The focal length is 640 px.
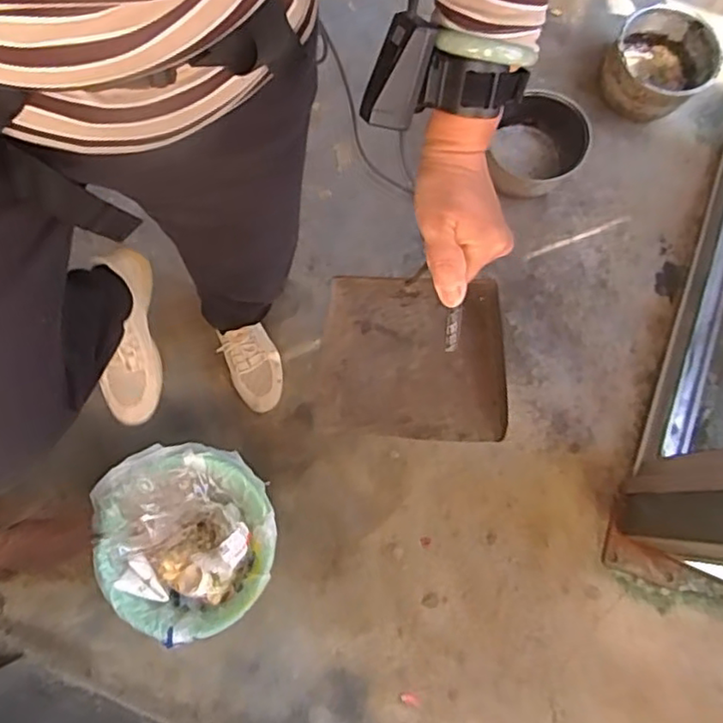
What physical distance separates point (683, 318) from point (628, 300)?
0.113 meters

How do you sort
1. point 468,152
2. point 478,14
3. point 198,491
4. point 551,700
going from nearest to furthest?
1. point 478,14
2. point 468,152
3. point 198,491
4. point 551,700

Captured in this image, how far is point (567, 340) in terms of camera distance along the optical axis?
52.19 inches

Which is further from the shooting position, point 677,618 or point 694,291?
point 694,291

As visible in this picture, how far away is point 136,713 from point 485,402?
77.9 cm

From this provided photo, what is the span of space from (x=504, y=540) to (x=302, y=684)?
43.8 cm

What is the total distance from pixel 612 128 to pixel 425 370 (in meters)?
0.853

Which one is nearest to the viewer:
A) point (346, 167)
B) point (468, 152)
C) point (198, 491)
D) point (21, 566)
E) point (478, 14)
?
point (478, 14)

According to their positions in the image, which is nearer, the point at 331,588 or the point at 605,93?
the point at 331,588

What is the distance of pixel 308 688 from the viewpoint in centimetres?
113.5

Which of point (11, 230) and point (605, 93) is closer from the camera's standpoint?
point (11, 230)

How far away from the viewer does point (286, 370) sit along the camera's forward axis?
1246 millimetres

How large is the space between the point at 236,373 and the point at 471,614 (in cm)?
60.3

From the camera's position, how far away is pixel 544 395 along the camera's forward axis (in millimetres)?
1290

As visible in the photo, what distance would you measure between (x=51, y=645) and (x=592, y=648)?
947 mm

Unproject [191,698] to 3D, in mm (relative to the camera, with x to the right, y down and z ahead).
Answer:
(-291, 569, 1104)

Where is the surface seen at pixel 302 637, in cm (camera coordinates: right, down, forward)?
(-10.8, 48.2, 115.2)

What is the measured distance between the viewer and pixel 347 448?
1.236 meters

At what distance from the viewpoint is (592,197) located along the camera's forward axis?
1380 mm

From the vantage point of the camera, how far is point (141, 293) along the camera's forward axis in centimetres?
90.9

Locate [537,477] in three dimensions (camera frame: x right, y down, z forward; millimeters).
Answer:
(326, 214, 1246)

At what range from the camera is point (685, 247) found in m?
1.393

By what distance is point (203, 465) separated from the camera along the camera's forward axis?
3.154 ft
